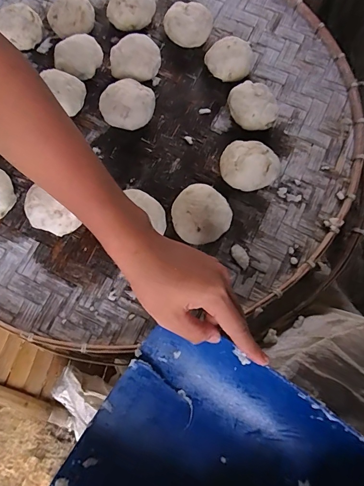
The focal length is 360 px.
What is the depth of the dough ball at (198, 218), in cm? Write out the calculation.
Endpoints: (201, 183), (201, 245)
Actual size ≈ 8.5 cm
Size in the image = 245 - 183 = 62 px
Distance = focal length × actual size / size in the image = 360 × 8.5 / 62 = 49.4 cm
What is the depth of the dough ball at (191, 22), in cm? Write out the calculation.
Endpoints: (162, 24), (213, 24)
Actual size ≈ 8.6 cm
Size in the image = 213 - 162 = 51 px
Distance = focal length × actual size / size in the image = 360 × 8.6 / 51 = 60.7 cm
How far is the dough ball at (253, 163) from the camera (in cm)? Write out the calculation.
Endpoints: (219, 166), (280, 166)
Actual size ≈ 8.9 cm
Size in the image = 280 - 219 = 61 px
Distance = focal length × actual size / size in the image = 360 × 8.9 / 61 = 52.5 cm
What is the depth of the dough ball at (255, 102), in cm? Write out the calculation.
Endpoints: (227, 105), (277, 105)
Actual size ≈ 7.8 cm
Size in the image = 277 - 227 = 50 px
Distance = focal length × actual size / size in the image = 360 × 7.8 / 50 = 56.2 cm
